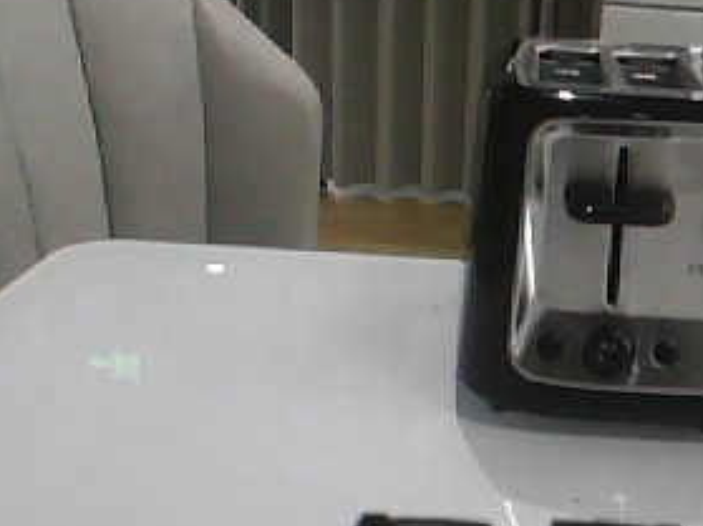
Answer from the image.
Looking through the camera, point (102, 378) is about 70.9 cm away.
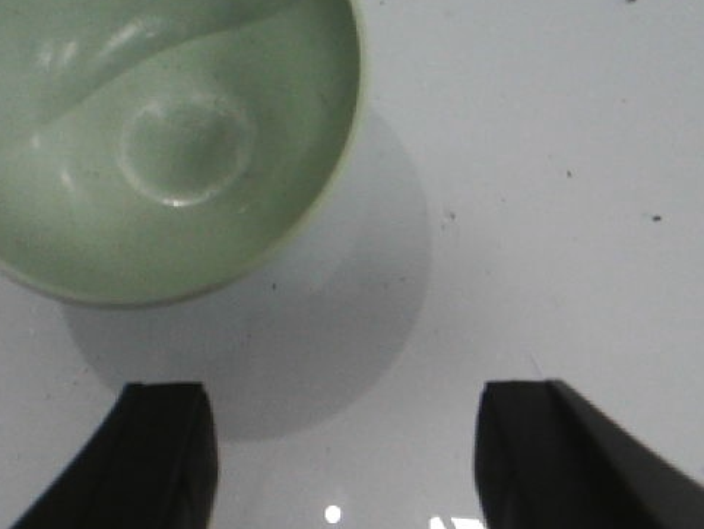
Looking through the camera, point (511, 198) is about 26.0 cm away.
